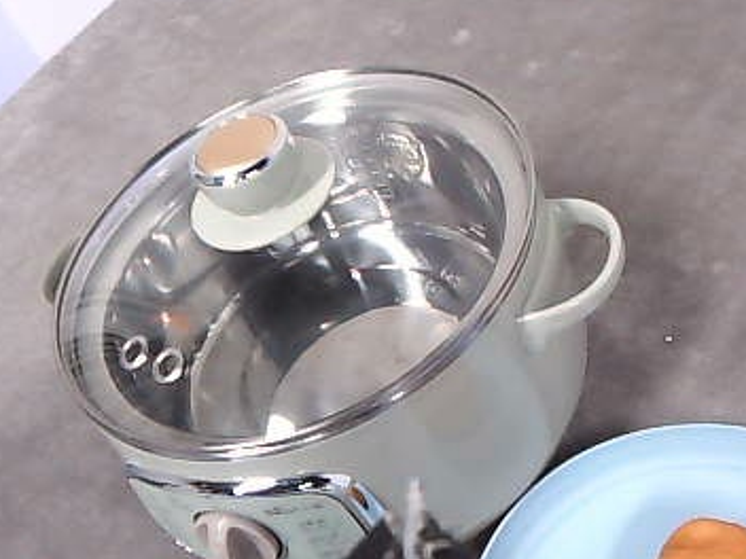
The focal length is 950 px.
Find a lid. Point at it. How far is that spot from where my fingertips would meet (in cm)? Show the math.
Where the fingertips would meet: at (408, 539), depth ≈ 13.4 cm
Lid: at (314, 250), depth ≈ 55.0 cm
Forward = object depth − fingertip depth = 55.0 − 13.4 = 41.6 cm
Right of the fingertips ≈ -5.4 cm
Down from the fingertips ≈ -8.6 cm
Distance = √(forward² + right² + down²) = √(41.6² + (-5.4)² + (-8.6)²) = 42.8 cm
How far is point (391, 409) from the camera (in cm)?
37.5
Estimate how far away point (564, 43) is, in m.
0.70
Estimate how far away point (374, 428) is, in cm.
37.7
